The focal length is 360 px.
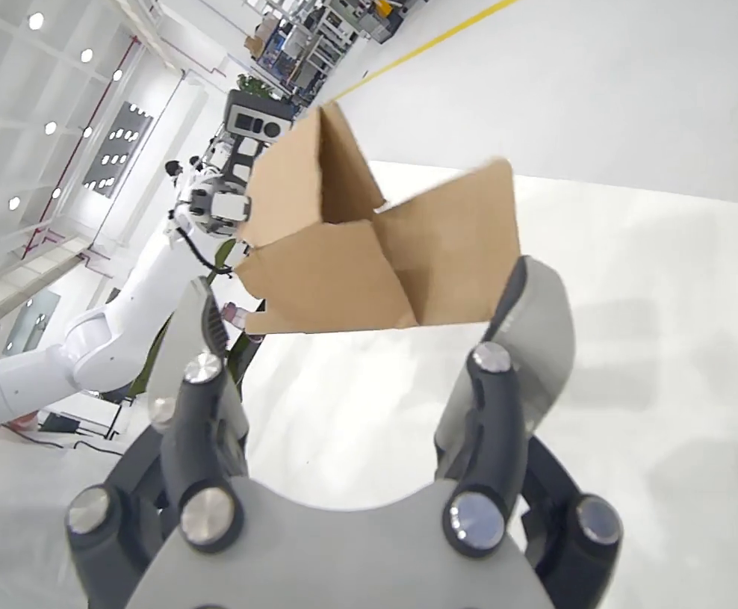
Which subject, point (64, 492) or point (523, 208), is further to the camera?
point (64, 492)

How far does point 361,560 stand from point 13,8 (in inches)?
240.08

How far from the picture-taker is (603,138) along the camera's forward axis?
3.349ft

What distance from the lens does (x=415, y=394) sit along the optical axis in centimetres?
36.6

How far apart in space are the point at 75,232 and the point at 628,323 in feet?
24.937

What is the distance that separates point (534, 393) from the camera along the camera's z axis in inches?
3.27

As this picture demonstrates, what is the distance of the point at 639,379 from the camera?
20.9 cm

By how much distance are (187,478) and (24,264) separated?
7.568 meters

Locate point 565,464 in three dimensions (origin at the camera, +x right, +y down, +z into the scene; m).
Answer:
(0.123, 0.100, 0.228)

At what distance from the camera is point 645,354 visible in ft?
0.689

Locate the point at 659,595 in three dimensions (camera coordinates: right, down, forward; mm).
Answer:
(139, 141, 167)

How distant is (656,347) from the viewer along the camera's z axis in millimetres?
206

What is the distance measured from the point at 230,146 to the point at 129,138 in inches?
275.30

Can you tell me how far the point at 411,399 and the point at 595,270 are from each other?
0.674ft

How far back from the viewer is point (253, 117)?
0.335 m

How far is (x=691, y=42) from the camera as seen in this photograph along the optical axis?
877mm

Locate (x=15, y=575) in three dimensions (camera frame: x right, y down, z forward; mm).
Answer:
(-684, 533, 636)

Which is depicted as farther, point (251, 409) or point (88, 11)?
point (88, 11)

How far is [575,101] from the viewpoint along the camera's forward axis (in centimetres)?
116.2

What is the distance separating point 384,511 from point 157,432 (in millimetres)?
54

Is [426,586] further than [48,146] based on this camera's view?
No

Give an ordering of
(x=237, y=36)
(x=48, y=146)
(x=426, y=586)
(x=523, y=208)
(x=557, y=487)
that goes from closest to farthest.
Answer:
(x=426, y=586)
(x=557, y=487)
(x=523, y=208)
(x=237, y=36)
(x=48, y=146)

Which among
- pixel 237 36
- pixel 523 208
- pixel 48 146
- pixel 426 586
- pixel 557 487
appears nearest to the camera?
pixel 426 586
